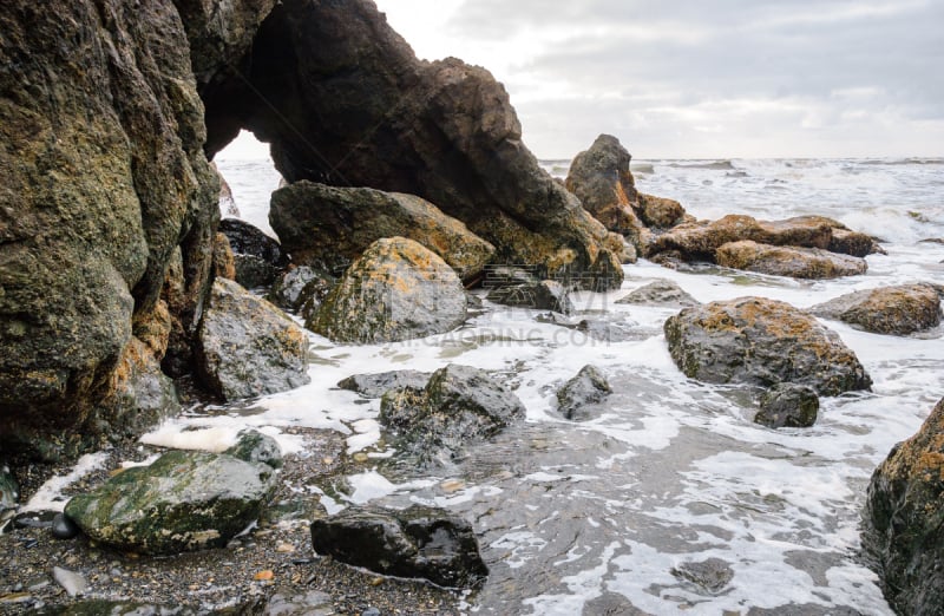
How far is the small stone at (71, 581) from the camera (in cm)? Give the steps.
Edge pixels: (52, 577), (87, 588)
True size ≈ 14.8 cm
Apparent size = √((87 − 52)² + (588 − 577)²) = 37 px
Focal length ≈ 600 px
Depth = focal length × true size ÷ apparent size = 600 × 14.8 ÷ 37 = 240.0 cm
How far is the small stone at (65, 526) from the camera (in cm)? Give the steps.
Edge pixels: (50, 529), (79, 529)
True size ≈ 12.9 cm
Apparent size = 79 − 50 = 29 px
Depth = focal length × true size ÷ apparent size = 600 × 12.9 ÷ 29 = 266.9 cm
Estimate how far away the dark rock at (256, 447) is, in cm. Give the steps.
Edge pixels: (227, 448), (281, 466)
True size ≈ 34.2 cm
Apparent size = √((281 − 227)² + (466 − 448)²) = 57 px
Depth = focal length × true size ÷ apparent size = 600 × 34.2 ÷ 57 = 360.0 cm
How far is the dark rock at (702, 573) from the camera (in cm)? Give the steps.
Edge pixels: (678, 564), (726, 587)
True size ≈ 24.2 cm
Apparent size = √((726 − 678)² + (587 − 564)²) = 53 px
Depth = focal length × true size ÷ apparent size = 600 × 24.2 ÷ 53 = 274.0 cm
